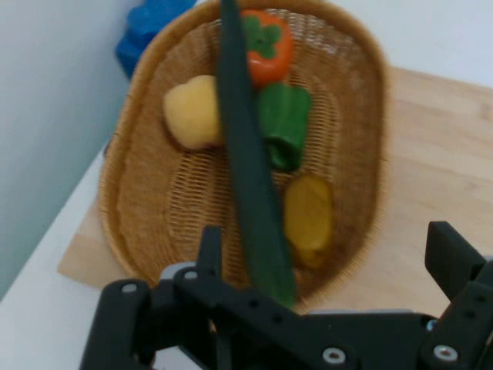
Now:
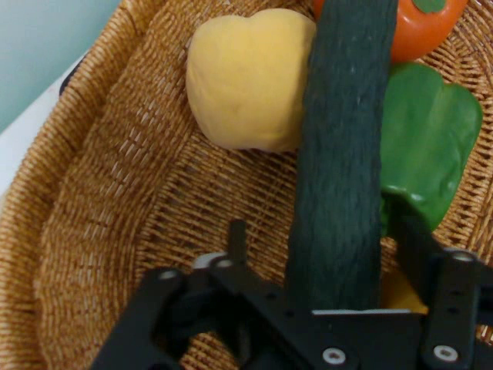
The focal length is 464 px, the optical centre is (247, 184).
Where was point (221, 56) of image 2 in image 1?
[178, 103]
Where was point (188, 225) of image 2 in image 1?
[190, 197]
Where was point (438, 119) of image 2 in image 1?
[287, 102]
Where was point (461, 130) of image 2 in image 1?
[300, 104]
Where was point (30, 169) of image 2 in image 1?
[106, 174]
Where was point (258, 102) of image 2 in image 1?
[201, 118]
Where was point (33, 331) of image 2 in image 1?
[125, 248]
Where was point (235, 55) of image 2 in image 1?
[184, 100]
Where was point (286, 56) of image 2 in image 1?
[207, 94]
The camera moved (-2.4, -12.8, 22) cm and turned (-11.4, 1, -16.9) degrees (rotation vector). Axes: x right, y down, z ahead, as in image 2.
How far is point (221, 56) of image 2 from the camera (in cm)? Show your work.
Same point in image 1: (178, 103)
Lens distortion: small
Without the rotation = (178, 103) rotated by (11.4, -1, 16.9) degrees = (208, -15)
Shift in y = -15 - 56 = -71 px
Pixels from centre = -15 - 184 = -199 px
Depth = (focal length * move down - pixels from centre * move ahead) / shift = (464 * (-12.8) - (-199) * 22) / (-71) = (-5939.2 - (-4378)) / (-71) = -1561.2 / (-71) = 22.0 cm
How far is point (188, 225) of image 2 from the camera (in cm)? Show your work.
Same point in image 1: (190, 197)
Lens distortion: small
Without the rotation = (190, 197) rotated by (11.4, -1, 16.9) degrees = (193, 86)
Shift in y = 86 - 225 = -139 px
Pixels from centre = 86 - 184 = -98 px
Depth = (focal length * move down - pixels from centre * move ahead) / shift = (464 * (-12.8) - (-98) * 22) / (-139) = (-5939.2 - (-2156)) / (-139) = -3783.2 / (-139) = 27.2 cm
